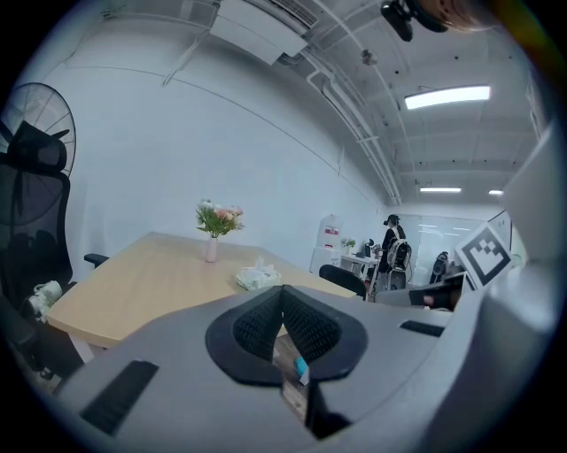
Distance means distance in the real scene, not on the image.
Euclidean pixel 401,182–pixel 369,272	3.13m
Euclidean pixel 319,187–pixel 199,248	1.61m
Euclidean pixel 356,114–pixel 361,189	1.60m
more distant of pixel 199,248 / pixel 356,114	pixel 356,114
pixel 319,187 camera depth	1.79m
depth reading for pixel 343,261	2.32m
